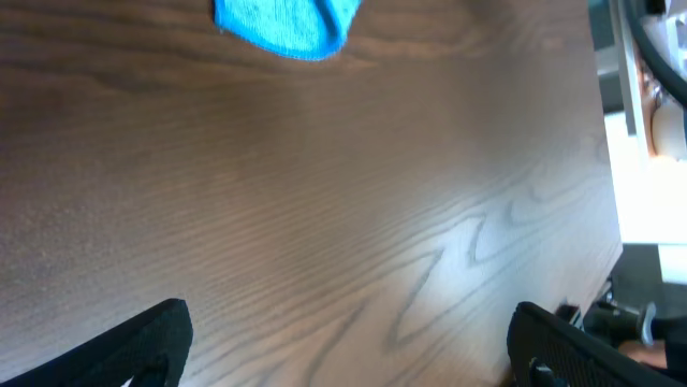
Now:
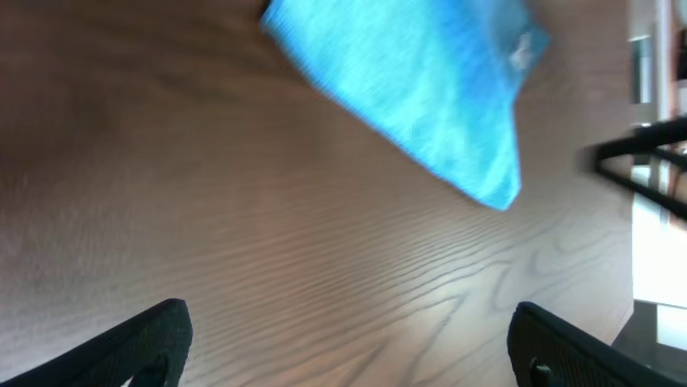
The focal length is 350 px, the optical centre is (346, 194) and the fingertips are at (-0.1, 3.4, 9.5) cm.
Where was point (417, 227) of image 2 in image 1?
[381, 190]
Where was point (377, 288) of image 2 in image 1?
[349, 252]
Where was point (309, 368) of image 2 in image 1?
[290, 332]
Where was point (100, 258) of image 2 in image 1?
[64, 250]
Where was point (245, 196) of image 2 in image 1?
[197, 179]
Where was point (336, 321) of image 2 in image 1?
[311, 287]
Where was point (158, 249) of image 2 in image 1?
[120, 237]
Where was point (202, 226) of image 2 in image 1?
[160, 211]
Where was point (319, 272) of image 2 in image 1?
[286, 243]
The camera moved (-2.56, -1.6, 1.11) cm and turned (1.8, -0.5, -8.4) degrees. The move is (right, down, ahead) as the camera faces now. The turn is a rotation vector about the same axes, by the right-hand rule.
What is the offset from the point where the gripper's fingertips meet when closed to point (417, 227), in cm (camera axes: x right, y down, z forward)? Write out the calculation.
In image 1: (381, 190)
Lens distortion: small
Without the rotation = (381, 190) rotated by (-1.8, 0.5, 8.4) degrees = (383, 206)
Disparity in x = 383 - 417 = -34 px
Pixels from centre = 383 - 346 = 37 px
Depth = (focal length * move right - pixels from centre * move ahead) / disparity = (350 * (-2.56) - 37 * 1.11) / (-34) = (-896 - 41.07) / (-34) = -937.07 / (-34) = 27.6 cm
Right of the camera = (x - centre x) * depth / focal length = (417 - 346) * 27.6 / 350 = 5.6 cm
Down from the camera = (y - centre y) * depth / focal length = (227 - 194) * 27.6 / 350 = 2.6 cm
Offset = (right, down, depth) - fingertips = (5.6, 2.6, 27.6) - (-0.1, 3.4, 9.5) = (5.7, -0.8, 18.1) cm
Between the fingers? no
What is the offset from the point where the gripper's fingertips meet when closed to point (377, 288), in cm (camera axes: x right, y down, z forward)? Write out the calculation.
In image 1: (349, 252)
Lens distortion: small
Without the rotation = (349, 252) rotated by (-1.8, 0.5, 8.4) degrees = (343, 263)
Disparity in x = 343 - 377 = -34 px
Pixels from centre = 343 - 346 = -3 px
Depth = (focal length * move right - pixels from centre * move ahead) / disparity = (350 * (-2.56) - (-3) * 1.11) / (-34) = (-896 - (-3.33)) / (-34) = -892.67 / (-34) = 26.3 cm
Right of the camera = (x - centre x) * depth / focal length = (377 - 346) * 26.3 / 350 = 2.3 cm
Down from the camera = (y - centre y) * depth / focal length = (288 - 194) * 26.3 / 350 = 7.1 cm
Offset = (right, down, depth) - fingertips = (2.3, 7.1, 26.3) - (-0.1, 3.4, 9.5) = (2.4, 3.7, 16.8) cm
Between the fingers? no
